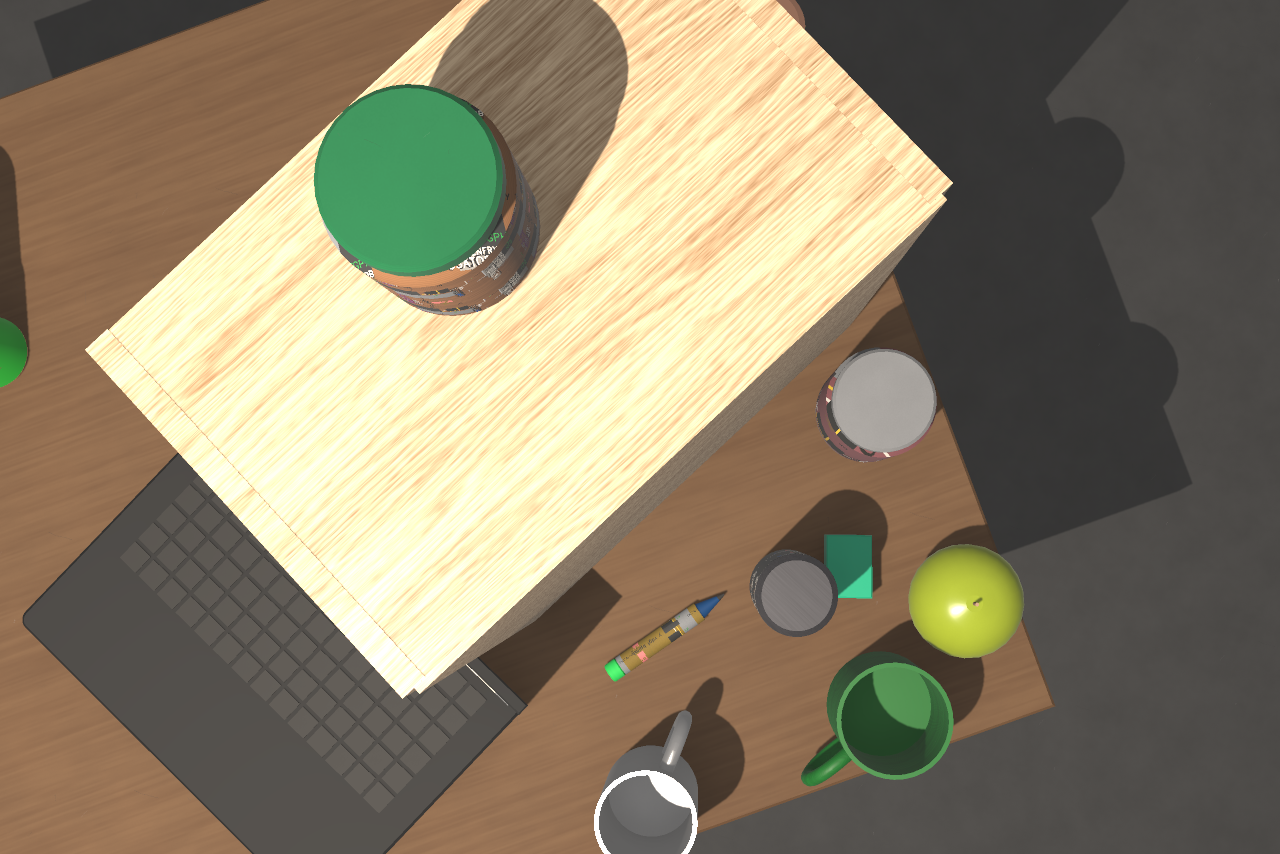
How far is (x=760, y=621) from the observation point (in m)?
1.167

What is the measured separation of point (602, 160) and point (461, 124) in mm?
123

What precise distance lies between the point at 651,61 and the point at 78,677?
70.7 centimetres

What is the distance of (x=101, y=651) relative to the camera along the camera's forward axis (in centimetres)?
117.2

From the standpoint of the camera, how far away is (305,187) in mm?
710

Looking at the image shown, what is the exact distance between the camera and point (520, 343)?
0.703 m

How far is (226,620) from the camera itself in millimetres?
1169

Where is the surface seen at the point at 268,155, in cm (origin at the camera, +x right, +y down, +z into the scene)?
(-27.4, -20.0, 119.9)

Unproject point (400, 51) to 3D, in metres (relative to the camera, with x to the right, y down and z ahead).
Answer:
(-0.177, -0.277, 1.199)

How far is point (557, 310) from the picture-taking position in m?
0.703

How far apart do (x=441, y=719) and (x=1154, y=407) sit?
107.0 centimetres

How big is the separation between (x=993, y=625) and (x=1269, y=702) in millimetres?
938

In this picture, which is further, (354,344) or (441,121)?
(354,344)

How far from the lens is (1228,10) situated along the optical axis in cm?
191.6

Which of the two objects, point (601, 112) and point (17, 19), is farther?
point (17, 19)

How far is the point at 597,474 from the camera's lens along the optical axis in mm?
698

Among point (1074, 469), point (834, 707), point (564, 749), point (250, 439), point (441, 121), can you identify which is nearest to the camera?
point (441, 121)
